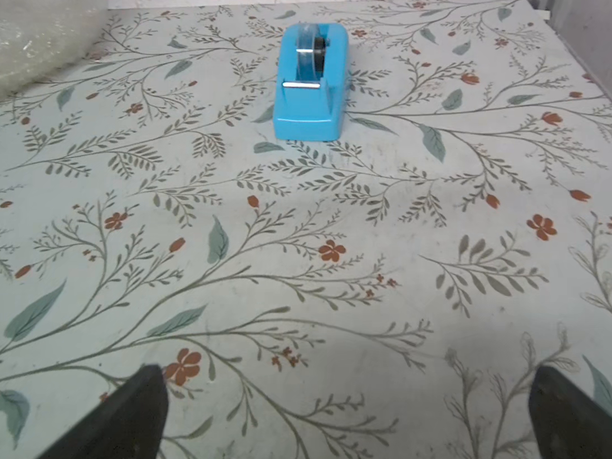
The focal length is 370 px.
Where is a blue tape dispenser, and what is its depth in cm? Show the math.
Location: (311, 84)
Endpoints: (305, 140), (317, 24)
Size in pixels = √((317 - 305)² + (140 - 24)²) = 117 px
True size ≈ 9.0 cm
Distance = focal length · true size / size in pixels = 370 · 9.0 / 117 = 28.5 cm
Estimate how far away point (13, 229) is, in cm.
23.3
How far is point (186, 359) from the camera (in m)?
0.18
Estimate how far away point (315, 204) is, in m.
0.24
